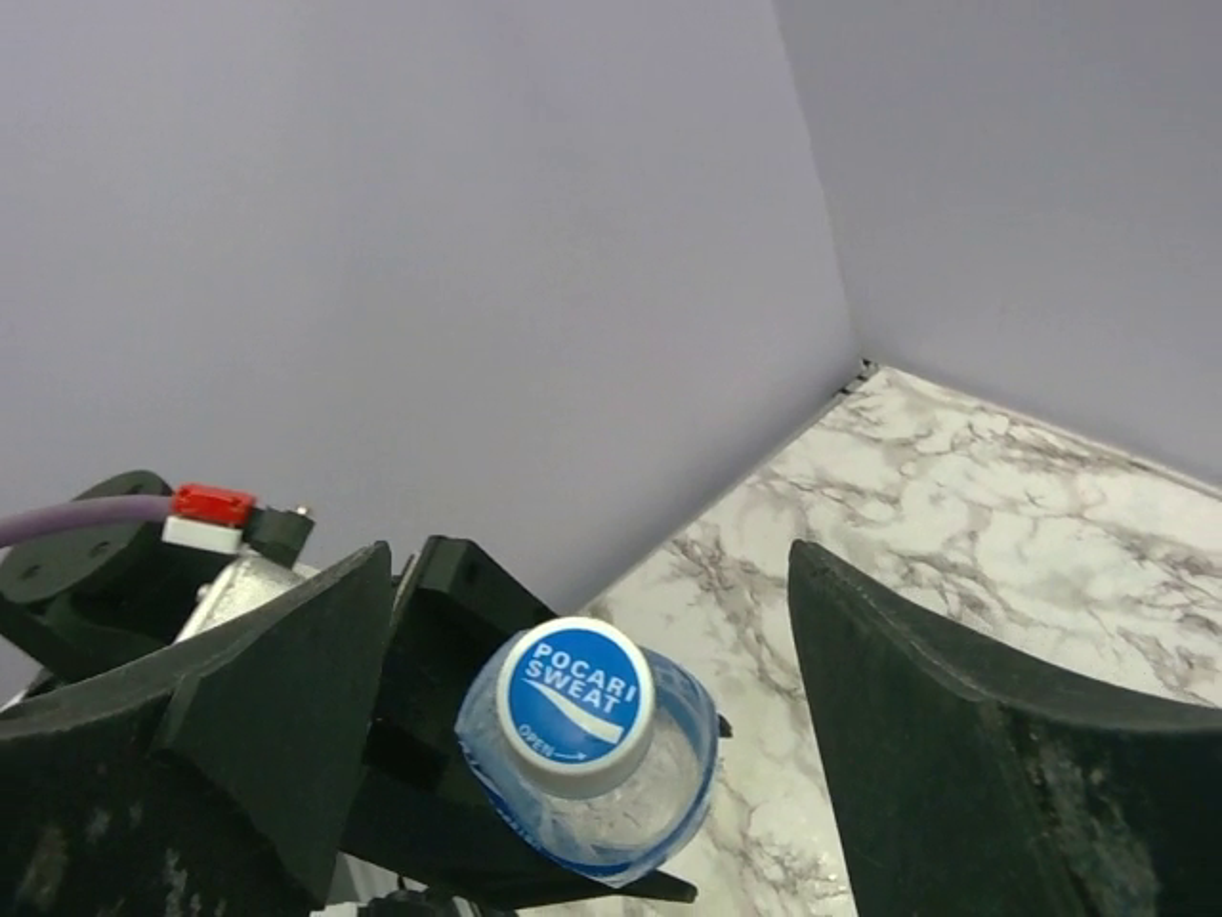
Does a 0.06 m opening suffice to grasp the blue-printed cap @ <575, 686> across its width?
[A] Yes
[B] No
A
